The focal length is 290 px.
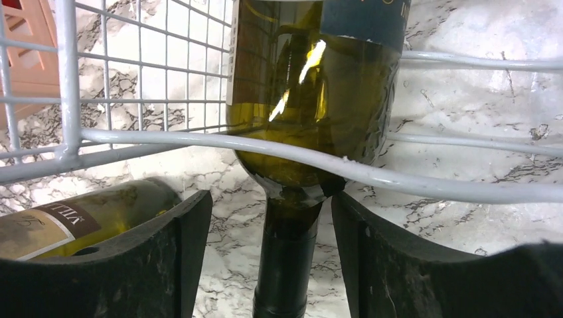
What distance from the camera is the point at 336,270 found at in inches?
7.69

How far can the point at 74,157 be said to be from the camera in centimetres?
7.4

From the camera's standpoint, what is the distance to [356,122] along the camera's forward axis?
0.112 m

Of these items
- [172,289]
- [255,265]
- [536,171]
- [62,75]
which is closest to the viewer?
[62,75]

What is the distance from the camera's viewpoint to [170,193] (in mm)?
229

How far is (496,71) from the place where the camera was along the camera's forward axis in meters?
0.146

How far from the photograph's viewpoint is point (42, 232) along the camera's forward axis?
5.56 inches

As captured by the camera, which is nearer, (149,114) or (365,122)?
(365,122)

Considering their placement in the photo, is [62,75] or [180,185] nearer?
[62,75]

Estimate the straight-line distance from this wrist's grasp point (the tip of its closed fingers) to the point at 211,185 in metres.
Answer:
0.084

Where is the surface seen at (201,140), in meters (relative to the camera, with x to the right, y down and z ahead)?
(-0.024, -0.006, 0.083)

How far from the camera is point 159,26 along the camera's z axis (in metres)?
0.210

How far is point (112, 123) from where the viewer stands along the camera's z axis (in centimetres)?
24.2

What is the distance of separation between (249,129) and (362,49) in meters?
0.052

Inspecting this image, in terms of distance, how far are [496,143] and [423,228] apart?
61 mm

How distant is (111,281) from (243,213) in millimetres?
151

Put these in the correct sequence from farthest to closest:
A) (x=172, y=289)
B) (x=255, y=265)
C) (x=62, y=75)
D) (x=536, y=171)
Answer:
(x=255, y=265) → (x=536, y=171) → (x=172, y=289) → (x=62, y=75)

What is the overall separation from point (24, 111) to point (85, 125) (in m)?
0.064

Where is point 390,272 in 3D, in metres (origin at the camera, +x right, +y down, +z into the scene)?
(0.027, 0.028, 0.071)

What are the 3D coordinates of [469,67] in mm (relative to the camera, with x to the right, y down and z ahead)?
(98, -49, 150)

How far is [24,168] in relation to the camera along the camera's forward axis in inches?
2.58

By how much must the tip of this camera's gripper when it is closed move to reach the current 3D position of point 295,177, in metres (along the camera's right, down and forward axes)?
(0.010, -0.012, -0.031)

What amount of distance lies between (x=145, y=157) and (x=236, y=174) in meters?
0.084

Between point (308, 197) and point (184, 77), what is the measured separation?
14.1 cm

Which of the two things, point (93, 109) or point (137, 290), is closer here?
point (137, 290)

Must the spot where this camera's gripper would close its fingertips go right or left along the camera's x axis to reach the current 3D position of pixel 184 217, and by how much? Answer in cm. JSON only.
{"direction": "left", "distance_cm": 3.2}

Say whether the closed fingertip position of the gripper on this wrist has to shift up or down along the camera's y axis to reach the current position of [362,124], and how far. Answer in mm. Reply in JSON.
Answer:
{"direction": "up", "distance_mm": 33}
